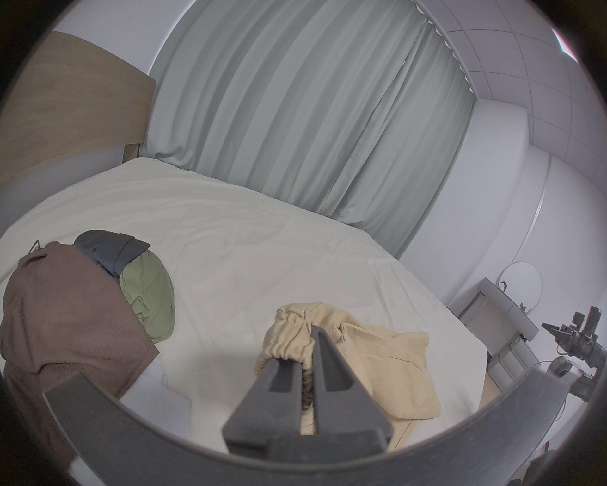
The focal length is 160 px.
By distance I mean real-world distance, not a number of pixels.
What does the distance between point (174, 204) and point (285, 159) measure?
2.654ft

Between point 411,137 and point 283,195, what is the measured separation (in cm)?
130.3

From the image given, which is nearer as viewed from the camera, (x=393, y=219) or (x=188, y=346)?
(x=188, y=346)

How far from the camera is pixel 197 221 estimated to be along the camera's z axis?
44.6 centimetres

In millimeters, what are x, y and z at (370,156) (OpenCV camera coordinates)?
(565, -732, 1226)

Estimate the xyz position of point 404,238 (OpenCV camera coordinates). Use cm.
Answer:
(126.1, -6.6, 184.9)

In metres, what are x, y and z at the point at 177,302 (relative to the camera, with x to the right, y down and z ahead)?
(-0.211, 0.099, 0.224)

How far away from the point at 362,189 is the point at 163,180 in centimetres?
139.2

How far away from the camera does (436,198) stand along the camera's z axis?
1656 millimetres

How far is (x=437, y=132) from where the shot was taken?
3.939ft

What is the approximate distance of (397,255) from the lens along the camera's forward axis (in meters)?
1.980

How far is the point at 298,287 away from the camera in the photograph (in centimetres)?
41.0

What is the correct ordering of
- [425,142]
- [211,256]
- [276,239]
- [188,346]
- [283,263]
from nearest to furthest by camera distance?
[188,346] → [211,256] → [283,263] → [276,239] → [425,142]

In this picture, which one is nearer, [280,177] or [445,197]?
[280,177]

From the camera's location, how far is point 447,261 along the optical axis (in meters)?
1.561

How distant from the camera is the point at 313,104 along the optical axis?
88.5cm

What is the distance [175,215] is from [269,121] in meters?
0.858

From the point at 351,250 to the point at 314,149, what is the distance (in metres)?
0.753

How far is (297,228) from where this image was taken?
0.788 meters

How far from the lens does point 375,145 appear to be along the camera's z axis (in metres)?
1.177

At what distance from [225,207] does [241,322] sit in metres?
0.515

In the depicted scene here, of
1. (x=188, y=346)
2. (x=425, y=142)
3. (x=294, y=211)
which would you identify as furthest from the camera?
(x=425, y=142)
